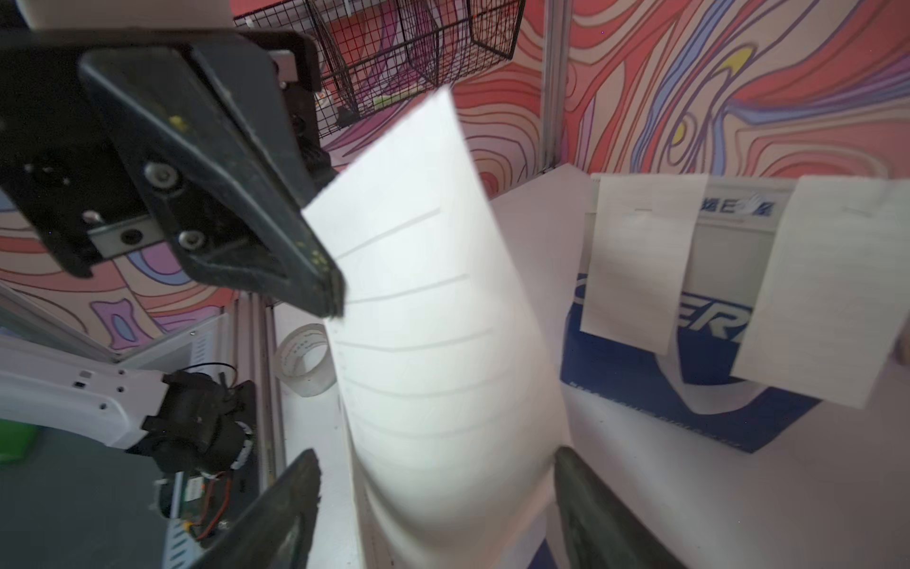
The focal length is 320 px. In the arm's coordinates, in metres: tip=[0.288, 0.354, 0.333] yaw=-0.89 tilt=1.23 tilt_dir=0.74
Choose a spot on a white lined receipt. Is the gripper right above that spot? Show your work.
White lined receipt: at (437, 250)
Spot straight below the gripper: below the picture
Gap right in the picture: about 0.009 m
Gap up in the picture: about 0.020 m
Picture right, in the arm's axes = (cos(yaw), sin(yaw)) = (cos(-0.89), sin(-0.89)) = (0.629, -0.777)
Picture up, in the arm's axes = (-sin(yaw), cos(yaw)) = (0.777, 0.629)
Move = gap right * picture right + gap up * picture up = 0.009 * (0.629, -0.777) + 0.020 * (0.777, 0.629) = (0.021, 0.006) m
New position = tip + move = (0.288, 0.354) + (0.021, 0.006) = (0.309, 0.360) m
Distance to move = sqrt(0.021^2 + 0.006^2) = 0.022 m
Lined up (within 0.02 m)? 0.022 >= 0.02, so no
